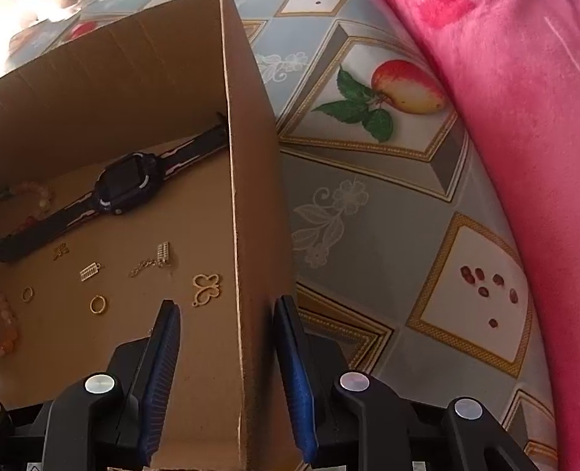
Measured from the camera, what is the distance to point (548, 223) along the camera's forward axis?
0.583 feet

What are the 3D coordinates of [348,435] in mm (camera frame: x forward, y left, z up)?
(70, -13, -40)

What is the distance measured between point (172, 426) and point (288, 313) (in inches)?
5.01

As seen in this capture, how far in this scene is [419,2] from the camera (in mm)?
271

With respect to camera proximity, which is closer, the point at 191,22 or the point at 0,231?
the point at 191,22

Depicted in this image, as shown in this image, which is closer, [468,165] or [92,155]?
[468,165]

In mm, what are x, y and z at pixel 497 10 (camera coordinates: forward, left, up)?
(225, -169, 167)

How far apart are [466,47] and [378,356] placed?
218mm

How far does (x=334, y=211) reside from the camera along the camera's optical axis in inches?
8.53

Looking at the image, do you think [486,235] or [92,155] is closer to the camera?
[486,235]

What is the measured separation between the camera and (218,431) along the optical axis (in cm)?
17.8

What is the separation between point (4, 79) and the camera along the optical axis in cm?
19.1

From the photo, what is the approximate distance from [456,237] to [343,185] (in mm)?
72

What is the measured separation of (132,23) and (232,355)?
0.201 meters

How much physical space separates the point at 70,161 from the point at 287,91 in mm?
180

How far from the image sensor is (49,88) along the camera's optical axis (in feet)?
0.682

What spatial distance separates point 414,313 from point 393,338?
1.6 cm

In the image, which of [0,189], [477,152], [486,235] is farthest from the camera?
[0,189]

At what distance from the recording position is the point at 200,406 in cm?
18.5

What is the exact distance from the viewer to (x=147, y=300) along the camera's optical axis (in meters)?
0.218

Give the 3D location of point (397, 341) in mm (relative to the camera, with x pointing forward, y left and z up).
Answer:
(179, -54, -52)

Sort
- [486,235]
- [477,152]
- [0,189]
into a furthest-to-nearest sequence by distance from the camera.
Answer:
1. [0,189]
2. [477,152]
3. [486,235]

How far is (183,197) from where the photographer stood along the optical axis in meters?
0.245
